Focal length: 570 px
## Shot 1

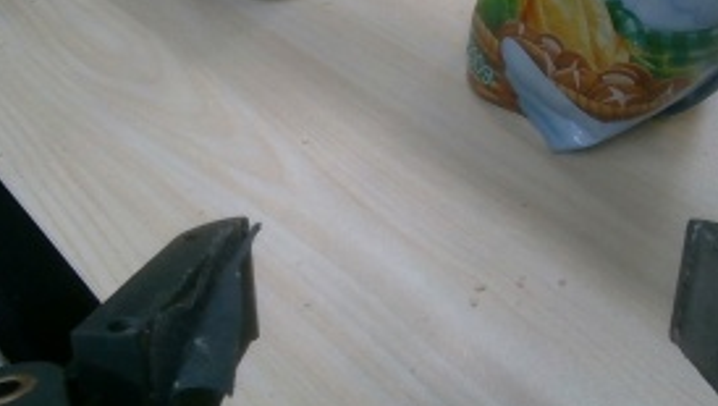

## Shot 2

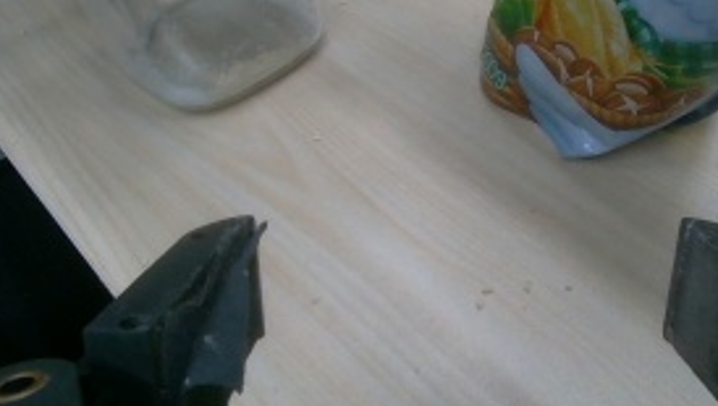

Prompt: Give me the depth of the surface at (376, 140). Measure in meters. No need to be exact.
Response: 0.20

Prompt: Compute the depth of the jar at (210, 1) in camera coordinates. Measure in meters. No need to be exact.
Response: 0.19

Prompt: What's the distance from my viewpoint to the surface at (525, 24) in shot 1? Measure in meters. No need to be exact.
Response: 0.16

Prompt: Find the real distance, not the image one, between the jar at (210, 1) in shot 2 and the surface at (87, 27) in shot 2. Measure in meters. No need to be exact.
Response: 0.10

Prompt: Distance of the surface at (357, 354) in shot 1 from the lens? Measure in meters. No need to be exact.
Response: 0.15

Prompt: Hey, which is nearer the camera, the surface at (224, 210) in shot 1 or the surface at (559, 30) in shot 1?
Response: surface at (559, 30) in shot 1

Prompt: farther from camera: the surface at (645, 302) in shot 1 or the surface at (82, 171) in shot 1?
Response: surface at (82, 171) in shot 1

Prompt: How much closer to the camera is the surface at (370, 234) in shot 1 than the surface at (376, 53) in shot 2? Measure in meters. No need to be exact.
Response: 0.05

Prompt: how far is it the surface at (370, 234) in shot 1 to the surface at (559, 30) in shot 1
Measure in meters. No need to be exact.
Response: 0.08

